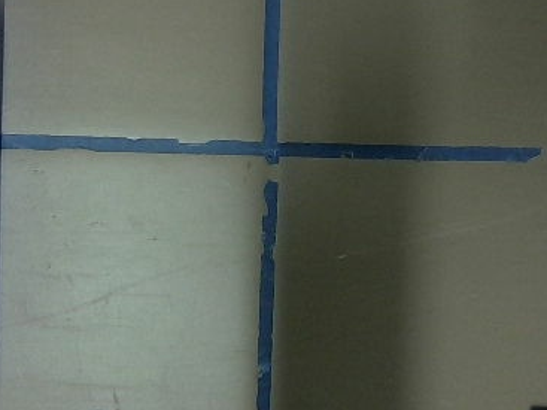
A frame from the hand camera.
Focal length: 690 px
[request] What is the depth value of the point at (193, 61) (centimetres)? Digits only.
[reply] 45.5
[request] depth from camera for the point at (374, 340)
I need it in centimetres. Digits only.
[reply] 49.5
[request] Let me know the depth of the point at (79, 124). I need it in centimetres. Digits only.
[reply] 46.0
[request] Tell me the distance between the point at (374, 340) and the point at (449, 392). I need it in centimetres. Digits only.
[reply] 6.8
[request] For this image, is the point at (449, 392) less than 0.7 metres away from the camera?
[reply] Yes.
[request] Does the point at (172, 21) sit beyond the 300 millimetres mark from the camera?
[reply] Yes.
